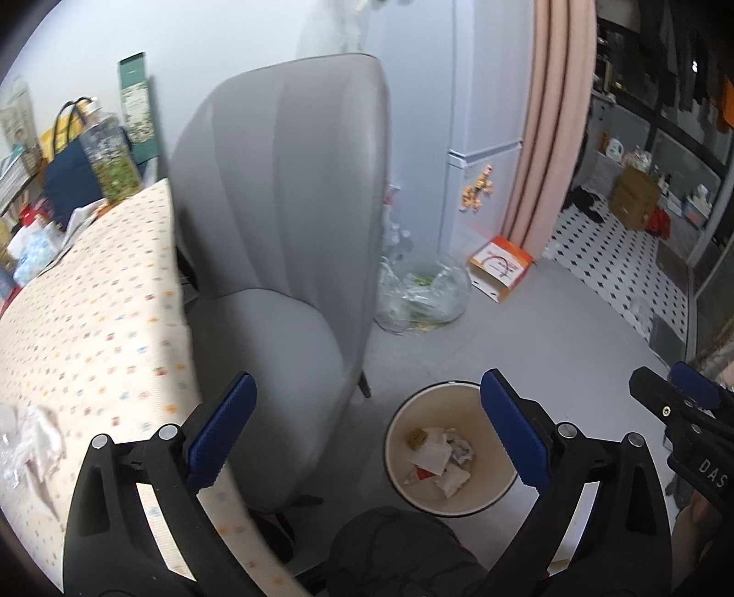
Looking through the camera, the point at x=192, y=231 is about 511 mm away.
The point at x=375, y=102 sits 284 mm from the camera.
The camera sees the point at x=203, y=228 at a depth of 511 mm.
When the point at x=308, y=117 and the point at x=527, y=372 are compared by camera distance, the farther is the point at x=527, y=372.
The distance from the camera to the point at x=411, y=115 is 763 mm.
